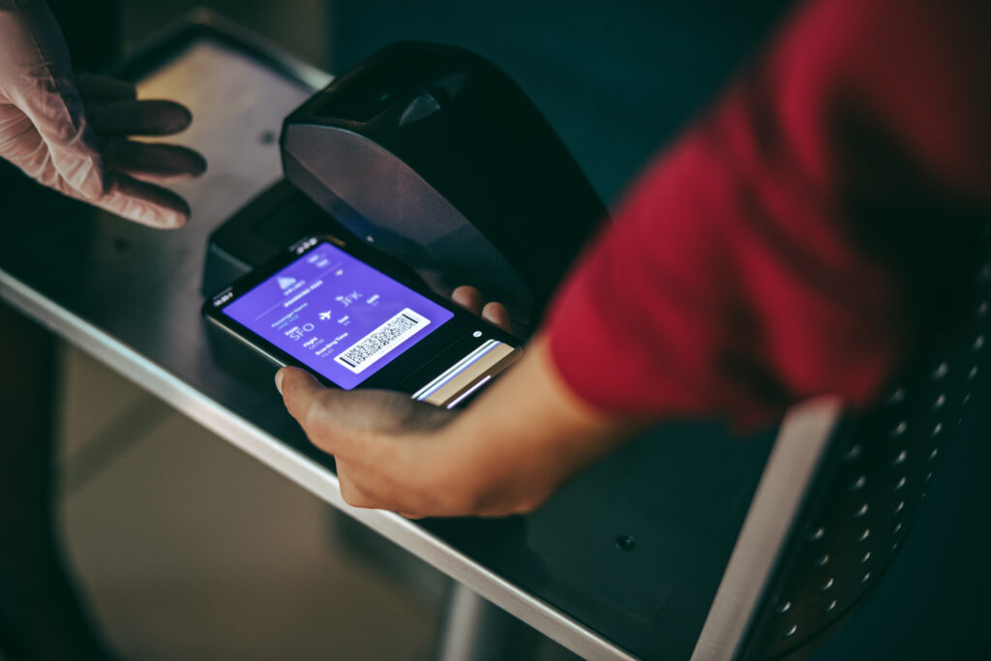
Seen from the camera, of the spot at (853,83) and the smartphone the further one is the smartphone.
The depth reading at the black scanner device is 53.9 centimetres.
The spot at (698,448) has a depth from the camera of 57.9 centimetres.
